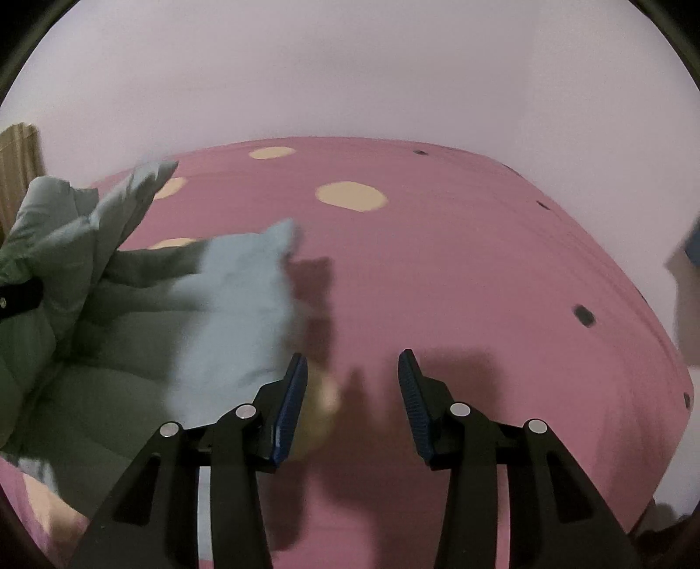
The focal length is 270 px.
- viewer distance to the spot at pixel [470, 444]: 5.9 centimetres
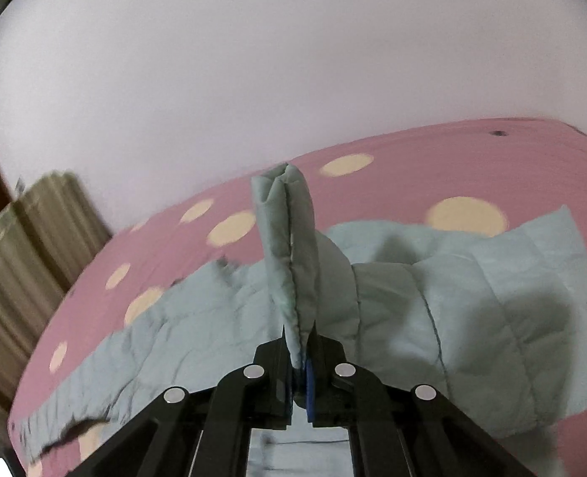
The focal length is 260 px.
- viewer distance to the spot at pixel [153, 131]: 73.4 centimetres
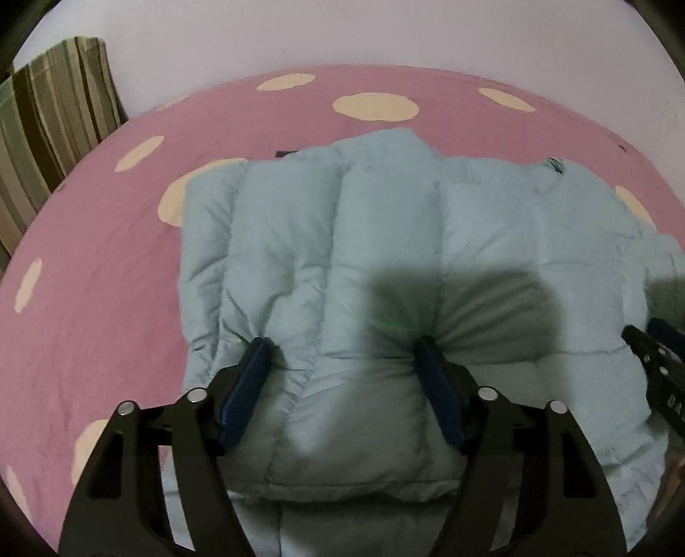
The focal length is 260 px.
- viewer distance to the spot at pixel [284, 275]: 11.8 centimetres
